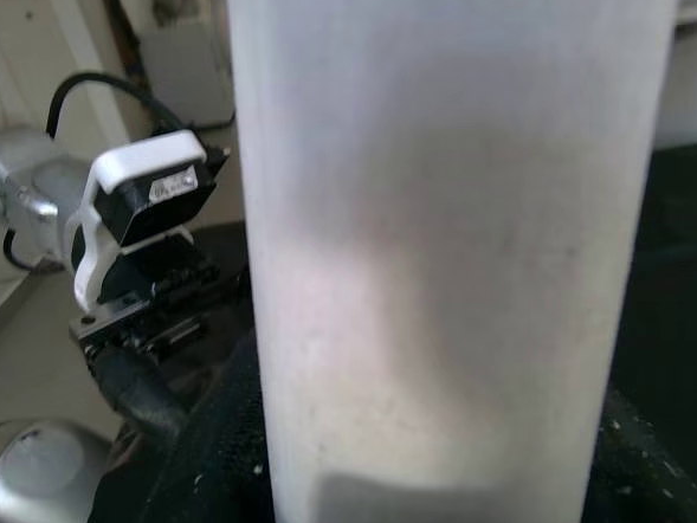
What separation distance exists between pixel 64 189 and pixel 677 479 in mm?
282

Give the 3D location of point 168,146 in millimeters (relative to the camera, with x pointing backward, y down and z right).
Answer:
(-198, -47, -74)

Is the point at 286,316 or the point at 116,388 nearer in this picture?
the point at 286,316

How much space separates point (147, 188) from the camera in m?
0.19

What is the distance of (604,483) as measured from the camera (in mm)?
62

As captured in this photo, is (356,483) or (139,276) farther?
(139,276)

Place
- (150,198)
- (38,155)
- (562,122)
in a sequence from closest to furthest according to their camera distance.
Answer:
(562,122), (150,198), (38,155)

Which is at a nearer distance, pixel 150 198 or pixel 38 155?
pixel 150 198

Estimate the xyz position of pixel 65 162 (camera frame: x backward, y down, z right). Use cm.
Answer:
(-27.6, -5.6, -16.2)

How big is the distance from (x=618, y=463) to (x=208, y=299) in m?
0.21

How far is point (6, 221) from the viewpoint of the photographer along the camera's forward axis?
0.930 ft

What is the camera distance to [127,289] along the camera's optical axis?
228 millimetres

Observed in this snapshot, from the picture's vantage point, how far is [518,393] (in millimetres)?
54

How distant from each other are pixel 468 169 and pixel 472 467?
34 mm

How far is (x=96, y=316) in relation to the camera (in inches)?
8.54

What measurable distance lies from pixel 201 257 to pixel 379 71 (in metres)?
0.21

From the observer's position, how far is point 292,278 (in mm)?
54

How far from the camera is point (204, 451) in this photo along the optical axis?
6.3cm

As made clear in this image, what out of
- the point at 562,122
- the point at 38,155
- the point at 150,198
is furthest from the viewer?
the point at 38,155

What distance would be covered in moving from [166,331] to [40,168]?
0.13m

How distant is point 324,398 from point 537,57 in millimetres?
41

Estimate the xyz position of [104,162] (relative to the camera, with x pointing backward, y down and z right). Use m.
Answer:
(-0.185, -0.038, -0.094)

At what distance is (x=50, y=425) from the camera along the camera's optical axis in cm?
35.1
